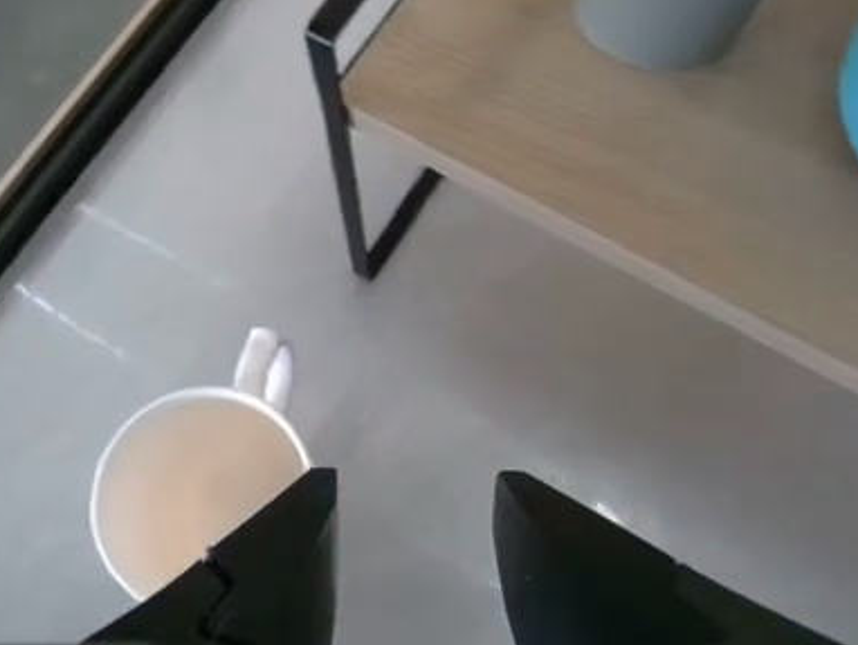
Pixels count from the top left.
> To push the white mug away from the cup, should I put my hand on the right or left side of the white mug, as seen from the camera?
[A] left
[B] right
B
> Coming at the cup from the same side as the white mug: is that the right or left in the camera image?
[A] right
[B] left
B
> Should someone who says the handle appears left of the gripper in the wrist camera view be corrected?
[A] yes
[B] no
B
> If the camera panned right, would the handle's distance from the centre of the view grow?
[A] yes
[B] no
A
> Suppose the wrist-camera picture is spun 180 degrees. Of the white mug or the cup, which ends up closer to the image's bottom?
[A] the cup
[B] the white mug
A
